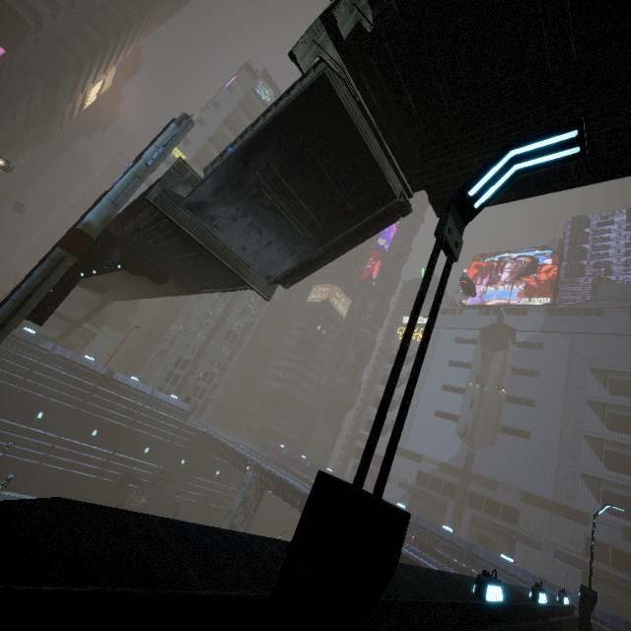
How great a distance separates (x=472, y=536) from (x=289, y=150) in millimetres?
66016

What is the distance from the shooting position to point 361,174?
9844mm

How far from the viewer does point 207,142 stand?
63031 mm

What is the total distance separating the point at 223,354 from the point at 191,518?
1091 inches

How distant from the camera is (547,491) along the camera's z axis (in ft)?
164

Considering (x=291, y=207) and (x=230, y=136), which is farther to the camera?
(x=230, y=136)

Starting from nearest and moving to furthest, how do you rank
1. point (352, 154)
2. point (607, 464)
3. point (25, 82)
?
1. point (352, 154)
2. point (25, 82)
3. point (607, 464)

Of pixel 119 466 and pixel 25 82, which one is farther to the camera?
pixel 25 82

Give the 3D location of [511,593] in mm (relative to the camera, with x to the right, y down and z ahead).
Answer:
(5888, 8350, 9492)

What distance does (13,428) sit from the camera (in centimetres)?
3162

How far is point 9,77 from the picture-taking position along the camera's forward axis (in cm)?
4153

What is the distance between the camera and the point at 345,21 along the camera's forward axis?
6473 millimetres

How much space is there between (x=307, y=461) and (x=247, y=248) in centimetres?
4628

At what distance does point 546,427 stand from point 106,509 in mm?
68990

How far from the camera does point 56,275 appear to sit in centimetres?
1259

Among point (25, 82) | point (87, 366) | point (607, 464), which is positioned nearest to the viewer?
point (87, 366)

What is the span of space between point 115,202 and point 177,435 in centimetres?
3751

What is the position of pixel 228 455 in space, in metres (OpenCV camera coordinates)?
(-11.02, 17.62, 39.84)

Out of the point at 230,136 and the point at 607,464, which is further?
the point at 230,136

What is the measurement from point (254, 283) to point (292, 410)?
6834 cm

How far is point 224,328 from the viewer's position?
6388 centimetres

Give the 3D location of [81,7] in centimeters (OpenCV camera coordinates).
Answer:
(-3307, -4352, 4456)

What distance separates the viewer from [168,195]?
399 inches
